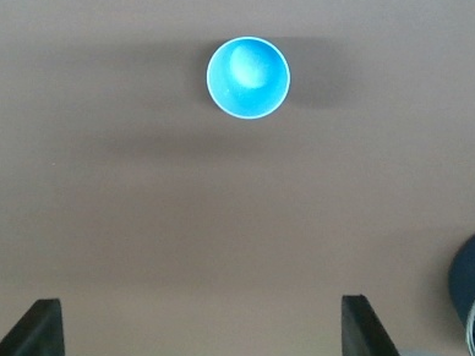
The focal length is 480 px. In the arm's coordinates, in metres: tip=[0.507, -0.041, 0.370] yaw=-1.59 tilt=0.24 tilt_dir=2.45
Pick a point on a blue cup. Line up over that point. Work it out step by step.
Blue cup: at (247, 78)
Spot straight below the gripper: (268, 96)
Offset right in the image ≈ -0.024 m
Offset up in the image ≈ 0.010 m
Image right, in the arm's axes = (cos(yaw), sin(yaw)) = (cos(-1.59), sin(-1.59)) = (-0.019, -1.000)
Image up, in the arm's axes = (-sin(yaw), cos(yaw)) = (1.000, -0.019)
Move = offset right × image right + offset up × image up = -0.024 × (-0.019, -1.000) + 0.010 × (1.000, -0.019) = (0.010, 0.024) m
New position = tip + move = (0.507, -0.041) + (0.010, 0.024) = (0.517, -0.017) m
Length of the move = √(0.010² + 0.024²) = 0.026 m
Already lined up (within 0.02 m)? 0.026 ≥ 0.02, so no
